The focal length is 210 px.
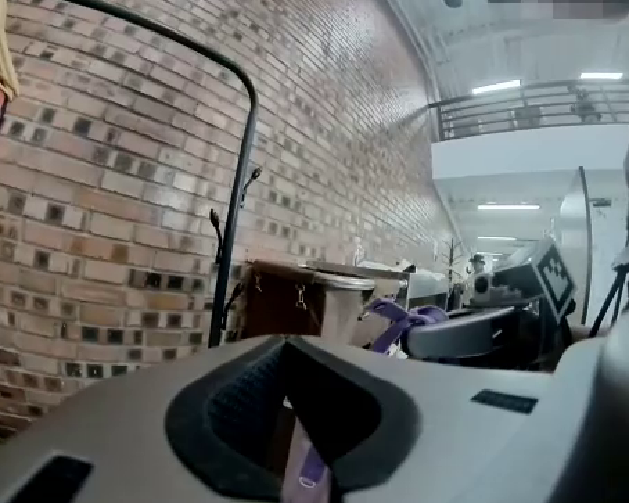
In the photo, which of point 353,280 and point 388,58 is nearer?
point 353,280

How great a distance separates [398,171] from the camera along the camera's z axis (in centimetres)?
181.1

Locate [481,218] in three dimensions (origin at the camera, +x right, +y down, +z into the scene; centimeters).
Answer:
(375.1, -66.1, 409.8)

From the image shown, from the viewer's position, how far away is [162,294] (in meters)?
0.524

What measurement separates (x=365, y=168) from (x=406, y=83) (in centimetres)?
199.2

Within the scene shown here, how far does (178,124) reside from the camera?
19.25 inches

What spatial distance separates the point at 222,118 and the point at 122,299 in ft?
2.181

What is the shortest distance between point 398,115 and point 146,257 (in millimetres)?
2354

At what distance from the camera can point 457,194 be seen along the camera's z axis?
347.7 centimetres

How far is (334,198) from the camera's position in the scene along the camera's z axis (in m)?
1.099

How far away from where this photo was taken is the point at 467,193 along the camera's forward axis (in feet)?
10.955

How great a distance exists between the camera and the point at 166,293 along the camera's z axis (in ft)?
1.748

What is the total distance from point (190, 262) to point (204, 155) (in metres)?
0.349

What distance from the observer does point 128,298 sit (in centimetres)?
44.9

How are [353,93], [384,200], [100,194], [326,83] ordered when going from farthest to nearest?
[384,200], [353,93], [326,83], [100,194]

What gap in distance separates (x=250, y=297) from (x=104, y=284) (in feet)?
1.511

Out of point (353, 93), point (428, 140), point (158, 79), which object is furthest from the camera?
point (428, 140)

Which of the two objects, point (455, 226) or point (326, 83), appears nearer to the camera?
point (326, 83)

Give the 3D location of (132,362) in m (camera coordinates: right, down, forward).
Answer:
(-0.532, 0.353, 0.458)

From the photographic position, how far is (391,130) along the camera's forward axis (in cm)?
168.2

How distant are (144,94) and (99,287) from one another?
0.577 m

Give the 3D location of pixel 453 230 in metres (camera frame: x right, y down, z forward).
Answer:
(3.344, -0.441, 4.631)

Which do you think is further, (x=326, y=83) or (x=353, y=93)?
(x=353, y=93)
